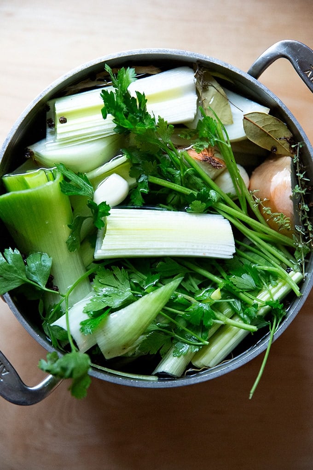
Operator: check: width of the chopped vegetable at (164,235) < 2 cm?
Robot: no
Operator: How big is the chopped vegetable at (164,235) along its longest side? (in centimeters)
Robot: 10.4 cm
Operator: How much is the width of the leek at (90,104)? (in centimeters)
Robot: 3.6 cm
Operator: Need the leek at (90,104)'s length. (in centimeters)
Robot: 12.0 cm
